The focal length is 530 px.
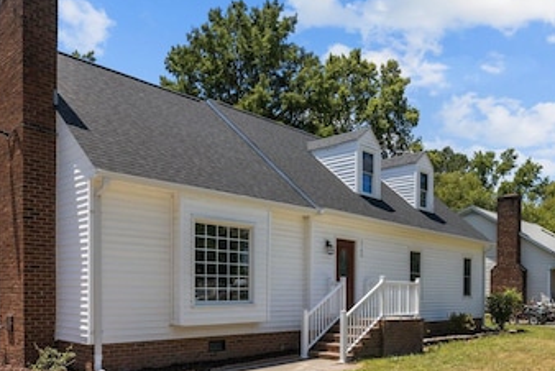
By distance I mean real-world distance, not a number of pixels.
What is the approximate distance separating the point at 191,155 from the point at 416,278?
877 cm

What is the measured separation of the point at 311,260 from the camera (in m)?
12.9

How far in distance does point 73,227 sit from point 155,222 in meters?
1.41

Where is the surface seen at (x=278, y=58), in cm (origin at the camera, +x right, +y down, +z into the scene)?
(14, -811, 3532)

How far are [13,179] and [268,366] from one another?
238 inches

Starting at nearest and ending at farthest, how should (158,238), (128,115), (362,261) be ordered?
(158,238) < (128,115) < (362,261)

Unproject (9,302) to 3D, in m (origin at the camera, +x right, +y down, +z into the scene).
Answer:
(-4.95, 2.20, 10.10)

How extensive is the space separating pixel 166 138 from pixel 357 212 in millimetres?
5252

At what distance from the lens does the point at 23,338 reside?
9.50 meters

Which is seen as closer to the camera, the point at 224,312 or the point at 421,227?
the point at 224,312

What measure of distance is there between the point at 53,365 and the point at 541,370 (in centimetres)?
924

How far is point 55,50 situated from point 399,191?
1216cm

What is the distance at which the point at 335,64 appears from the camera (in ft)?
112

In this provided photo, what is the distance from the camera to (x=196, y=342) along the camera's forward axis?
1041 centimetres

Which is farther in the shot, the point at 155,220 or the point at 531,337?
the point at 531,337

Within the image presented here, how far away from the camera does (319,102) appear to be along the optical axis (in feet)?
110

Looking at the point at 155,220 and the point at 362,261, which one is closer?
the point at 155,220

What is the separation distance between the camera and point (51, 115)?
10.4m

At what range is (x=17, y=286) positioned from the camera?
985 cm

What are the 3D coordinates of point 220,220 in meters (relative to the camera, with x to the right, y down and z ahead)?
(-1.12, 0.73, 10.82)

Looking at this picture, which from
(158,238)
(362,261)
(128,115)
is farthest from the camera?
(362,261)

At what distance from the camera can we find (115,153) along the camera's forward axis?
10058 millimetres

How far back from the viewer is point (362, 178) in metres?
16.5
